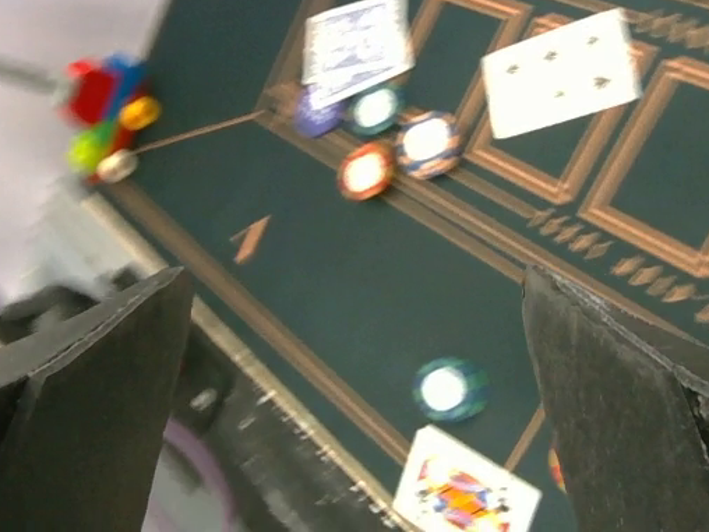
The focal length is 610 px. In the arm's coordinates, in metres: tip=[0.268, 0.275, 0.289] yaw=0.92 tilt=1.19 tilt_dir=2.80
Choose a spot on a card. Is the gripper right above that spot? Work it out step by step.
Card: pixel (558, 77)
Going straight down, the gripper lands at: (625, 347)
Offset right in the picture ~ -0.020 m
Offset up in the picture ~ 0.175 m
Picture right, in the arm's axes = (cos(yaw), sin(yaw)) = (cos(0.92), sin(0.92)) = (0.606, 0.796)
Picture up, in the arm's axes = (-sin(yaw), cos(yaw)) = (-0.796, 0.606)
Move = offset right * picture right + offset up * picture up = -0.020 * (0.606, 0.796) + 0.175 * (-0.796, 0.606) = (-0.151, 0.090) m
New position = tip + move = (0.268, 0.275) + (-0.151, 0.090) = (0.117, 0.365) m
Length of the move = sqrt((-0.151)**2 + 0.090**2) = 0.176 m
Lined up (within 0.02 m)? 0.176 >= 0.02, so no
